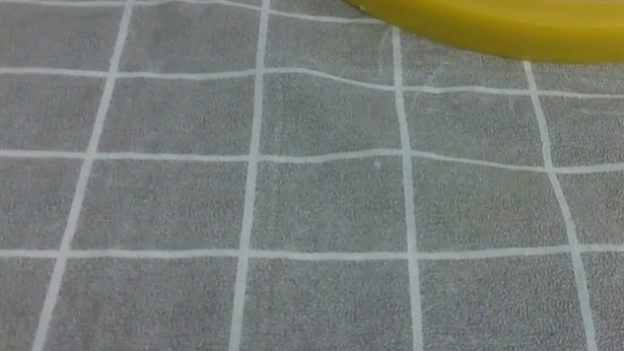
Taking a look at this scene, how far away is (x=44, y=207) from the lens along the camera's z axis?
280mm

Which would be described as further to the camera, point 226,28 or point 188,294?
point 226,28

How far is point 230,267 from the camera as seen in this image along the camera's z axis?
0.264 metres

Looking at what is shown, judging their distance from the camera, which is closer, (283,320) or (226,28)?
(283,320)

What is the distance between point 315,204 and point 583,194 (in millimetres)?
86

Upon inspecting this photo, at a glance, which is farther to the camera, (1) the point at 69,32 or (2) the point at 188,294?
(1) the point at 69,32

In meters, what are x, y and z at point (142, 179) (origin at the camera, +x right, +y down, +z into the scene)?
(-0.051, 0.001, 0.288)

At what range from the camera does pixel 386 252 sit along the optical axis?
267 mm

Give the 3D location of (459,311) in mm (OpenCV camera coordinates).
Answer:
(41, 38, 253)

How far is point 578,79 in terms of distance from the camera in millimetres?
328

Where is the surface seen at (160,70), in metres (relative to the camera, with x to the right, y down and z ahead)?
(-0.051, -0.036, 0.323)

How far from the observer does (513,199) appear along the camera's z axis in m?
0.283

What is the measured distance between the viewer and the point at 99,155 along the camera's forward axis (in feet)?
0.967

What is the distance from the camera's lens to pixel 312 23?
0.345 m

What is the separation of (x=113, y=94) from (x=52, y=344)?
0.097 meters

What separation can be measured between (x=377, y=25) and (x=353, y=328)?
0.452 ft

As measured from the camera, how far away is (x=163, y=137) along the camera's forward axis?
0.301 metres

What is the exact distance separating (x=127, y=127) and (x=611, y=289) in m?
0.159

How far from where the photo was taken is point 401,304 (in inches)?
10.03

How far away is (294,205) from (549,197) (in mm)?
80

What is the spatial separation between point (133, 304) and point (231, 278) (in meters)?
0.027
